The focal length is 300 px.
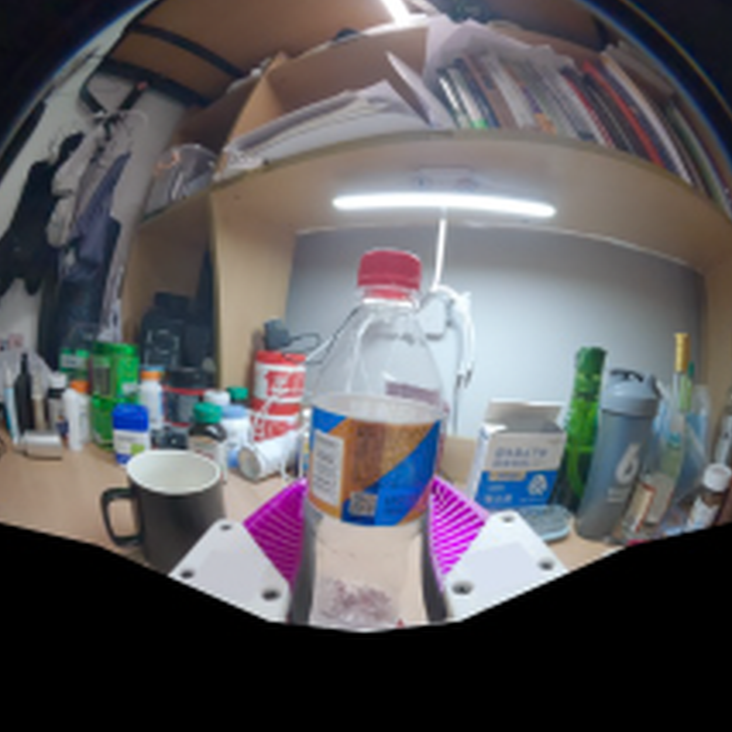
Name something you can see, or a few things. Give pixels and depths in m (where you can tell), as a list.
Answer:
- blue-and-white box (520, 455): 0.349 m
- clear plastic bottle (379, 441)
- grey mug (170, 503): 0.163 m
- table (67, 520)
- red cap (390, 276): 0.111 m
- dark green bottle (582, 424): 0.351 m

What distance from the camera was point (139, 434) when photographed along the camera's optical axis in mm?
327

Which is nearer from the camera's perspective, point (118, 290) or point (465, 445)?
point (465, 445)

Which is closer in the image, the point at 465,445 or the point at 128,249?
the point at 465,445

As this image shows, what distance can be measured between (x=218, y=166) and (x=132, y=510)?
1.814ft

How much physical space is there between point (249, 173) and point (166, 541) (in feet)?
1.64

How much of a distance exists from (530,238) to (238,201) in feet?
2.03

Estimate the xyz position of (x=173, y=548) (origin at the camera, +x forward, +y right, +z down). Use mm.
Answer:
(162, -150, 144)

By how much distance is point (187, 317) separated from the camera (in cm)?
61.4

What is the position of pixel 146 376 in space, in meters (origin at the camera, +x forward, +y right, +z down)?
(0.423, -0.387, 0.021)

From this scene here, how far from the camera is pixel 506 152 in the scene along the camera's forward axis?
0.25 metres

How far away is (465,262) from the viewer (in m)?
0.62

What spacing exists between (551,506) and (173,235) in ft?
3.38

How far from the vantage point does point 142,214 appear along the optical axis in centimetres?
59.5

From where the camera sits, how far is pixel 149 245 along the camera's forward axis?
63.8cm

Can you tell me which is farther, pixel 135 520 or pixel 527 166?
pixel 527 166

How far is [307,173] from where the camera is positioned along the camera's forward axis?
370 millimetres

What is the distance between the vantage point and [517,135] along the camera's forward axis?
8.61 inches
